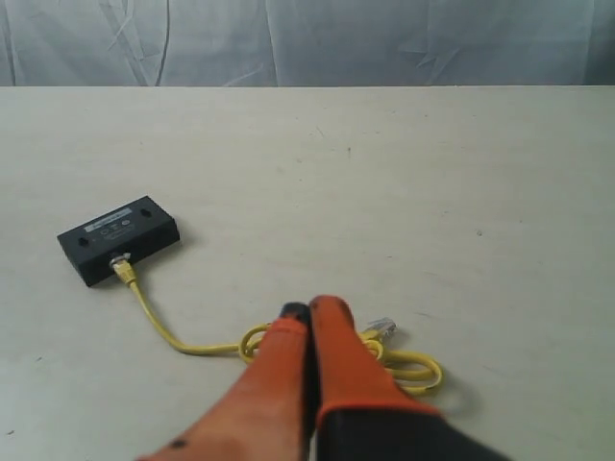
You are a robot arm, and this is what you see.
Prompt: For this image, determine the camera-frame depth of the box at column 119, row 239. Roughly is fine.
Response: It's 39 cm away.

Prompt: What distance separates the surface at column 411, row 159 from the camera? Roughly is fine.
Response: I'd estimate 50 cm.

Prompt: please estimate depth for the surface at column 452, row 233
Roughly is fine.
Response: 40 cm or so.

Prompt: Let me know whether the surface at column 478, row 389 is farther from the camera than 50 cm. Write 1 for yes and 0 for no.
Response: 0

